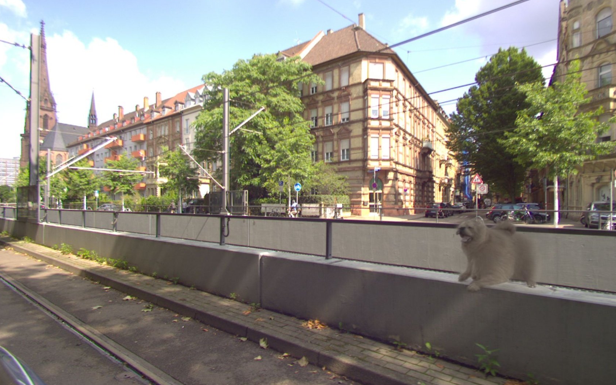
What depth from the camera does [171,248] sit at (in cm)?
2204

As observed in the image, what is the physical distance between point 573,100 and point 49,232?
833 inches

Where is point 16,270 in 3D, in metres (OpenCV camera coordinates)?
(-6.47, 1.69, 8.14)

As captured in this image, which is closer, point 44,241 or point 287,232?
point 44,241

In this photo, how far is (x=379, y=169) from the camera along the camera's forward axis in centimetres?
3451

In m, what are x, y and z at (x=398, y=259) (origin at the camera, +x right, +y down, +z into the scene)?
(2.99, 2.14, 11.88)

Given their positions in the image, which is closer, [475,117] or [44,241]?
[44,241]

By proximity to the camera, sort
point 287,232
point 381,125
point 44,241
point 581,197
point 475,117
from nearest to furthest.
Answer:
point 44,241, point 287,232, point 581,197, point 381,125, point 475,117

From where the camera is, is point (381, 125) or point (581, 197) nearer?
point (581, 197)

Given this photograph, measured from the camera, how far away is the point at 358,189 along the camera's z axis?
35.4 meters

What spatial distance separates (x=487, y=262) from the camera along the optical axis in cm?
1009

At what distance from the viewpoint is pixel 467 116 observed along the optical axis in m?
40.9

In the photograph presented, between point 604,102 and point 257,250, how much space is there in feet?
77.7

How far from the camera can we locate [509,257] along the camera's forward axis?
383 inches

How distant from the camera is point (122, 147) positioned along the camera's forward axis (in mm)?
72130

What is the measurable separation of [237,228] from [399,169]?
82.6 feet

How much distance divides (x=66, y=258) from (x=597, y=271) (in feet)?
42.3

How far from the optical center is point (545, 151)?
53.1ft

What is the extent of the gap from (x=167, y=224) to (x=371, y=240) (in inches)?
570

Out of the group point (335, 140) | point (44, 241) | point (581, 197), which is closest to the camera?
point (44, 241)

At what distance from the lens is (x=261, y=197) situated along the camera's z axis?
127 feet

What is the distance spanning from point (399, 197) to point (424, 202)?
1301cm

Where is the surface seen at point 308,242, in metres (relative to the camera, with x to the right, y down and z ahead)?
(0.03, 1.96, 14.51)
